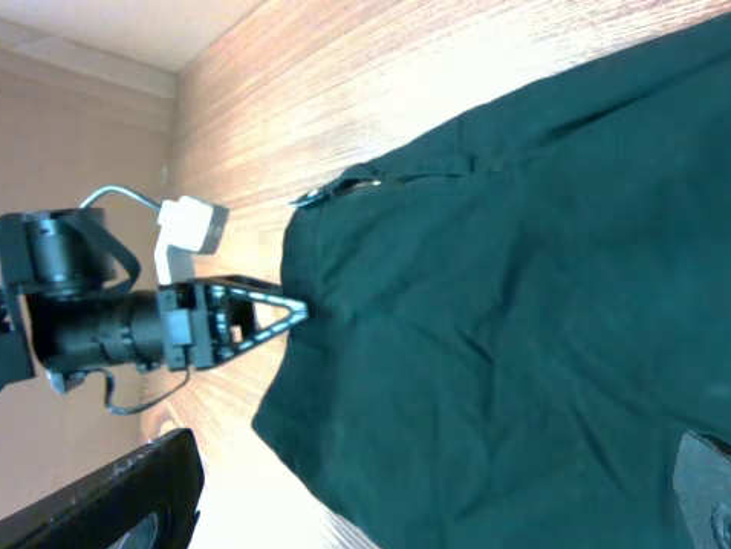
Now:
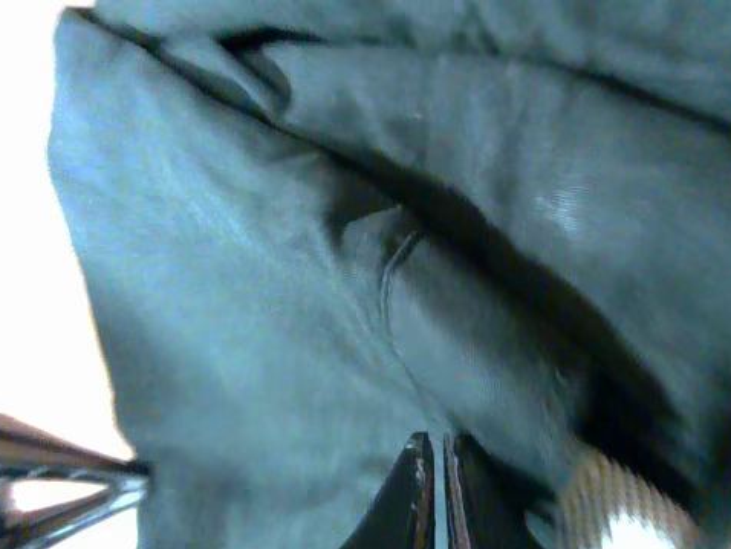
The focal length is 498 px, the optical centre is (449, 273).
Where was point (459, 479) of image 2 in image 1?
on the gripper
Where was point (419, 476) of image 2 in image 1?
on the gripper
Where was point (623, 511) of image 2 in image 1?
out of view
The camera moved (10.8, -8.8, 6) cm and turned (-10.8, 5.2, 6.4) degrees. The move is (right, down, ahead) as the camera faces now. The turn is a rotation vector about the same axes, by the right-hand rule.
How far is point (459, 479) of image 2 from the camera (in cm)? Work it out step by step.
Match in image 1: it moves with the camera, so can't triangulate
Depth ≈ 7.1 cm
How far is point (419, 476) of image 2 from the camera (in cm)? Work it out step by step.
Match in image 1: it moves with the camera, so can't triangulate
Depth ≈ 7.2 cm
